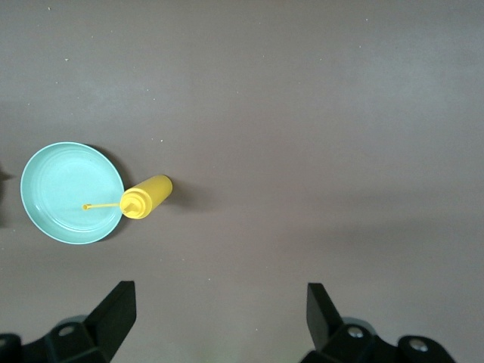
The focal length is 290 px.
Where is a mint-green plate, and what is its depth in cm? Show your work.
Pixel: (72, 193)
Endpoints: (71, 142), (71, 243)
Size in pixels = 243 - 142 = 101 px
Actual size ≈ 19.8 cm
Depth = focal length · actual size / size in pixels = 290 · 19.8 / 101 = 56.9 cm
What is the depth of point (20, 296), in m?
0.62
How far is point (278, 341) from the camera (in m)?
0.62
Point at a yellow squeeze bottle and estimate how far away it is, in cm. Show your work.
Pixel: (147, 196)
Endpoints: (135, 186), (155, 208)
Size in pixels = √((155 - 135)² + (208 - 186)²) = 30 px
Actual size ≈ 4.5 cm
Depth = focal length · actual size / size in pixels = 290 · 4.5 / 30 = 43.5 cm
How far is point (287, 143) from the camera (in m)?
0.55
